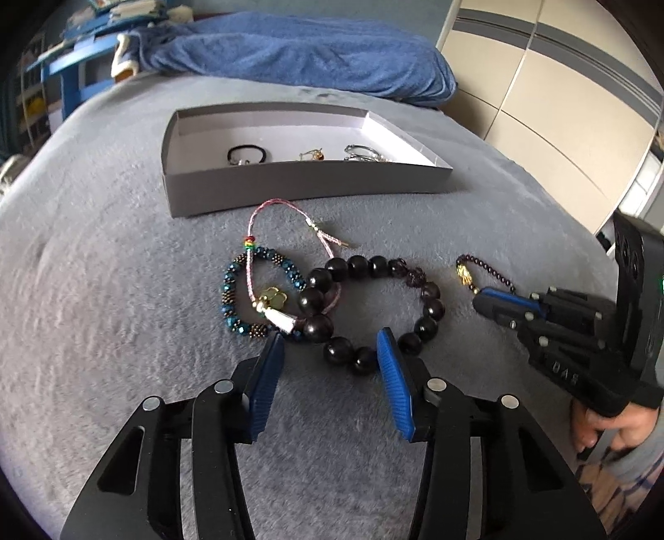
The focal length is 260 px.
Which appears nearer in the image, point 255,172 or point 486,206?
point 255,172

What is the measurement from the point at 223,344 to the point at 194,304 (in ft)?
0.10

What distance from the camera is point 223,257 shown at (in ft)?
0.48

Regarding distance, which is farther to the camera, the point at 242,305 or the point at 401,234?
the point at 401,234

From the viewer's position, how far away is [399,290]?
16.2cm

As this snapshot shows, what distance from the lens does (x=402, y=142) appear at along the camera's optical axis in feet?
1.04

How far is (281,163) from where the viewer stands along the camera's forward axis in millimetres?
163

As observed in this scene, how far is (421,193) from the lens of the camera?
0.879 ft

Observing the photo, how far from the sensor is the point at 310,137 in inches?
11.72

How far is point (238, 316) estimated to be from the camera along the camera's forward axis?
0.401 ft

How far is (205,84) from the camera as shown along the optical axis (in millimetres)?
488

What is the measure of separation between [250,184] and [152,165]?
0.457ft

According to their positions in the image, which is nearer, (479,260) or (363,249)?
(363,249)

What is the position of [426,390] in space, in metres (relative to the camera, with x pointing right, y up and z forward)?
(0.029, -0.035, 0.069)

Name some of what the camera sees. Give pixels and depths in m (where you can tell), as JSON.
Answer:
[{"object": "pink cord bracelet", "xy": [266, 216]}, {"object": "big black bead bracelet", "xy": [364, 308]}, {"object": "black hair tie", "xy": [245, 154]}, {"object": "blue blanket", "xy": [299, 53]}, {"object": "blue beaded bracelet", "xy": [233, 290]}, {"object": "grey tray", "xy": [290, 182], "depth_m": 0.180}]

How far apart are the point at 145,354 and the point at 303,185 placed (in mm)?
158

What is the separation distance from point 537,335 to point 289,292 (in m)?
0.16

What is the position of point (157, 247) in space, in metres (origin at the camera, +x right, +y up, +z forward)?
(-0.114, 0.018, 0.138)
